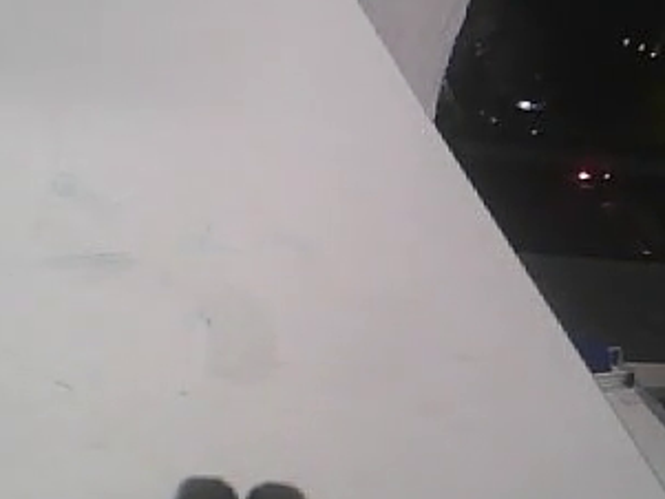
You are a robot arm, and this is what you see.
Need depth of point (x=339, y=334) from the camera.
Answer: 38.9 centimetres
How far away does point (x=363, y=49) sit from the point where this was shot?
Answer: 59.2 centimetres
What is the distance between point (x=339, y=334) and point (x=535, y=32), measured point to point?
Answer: 100.1 centimetres
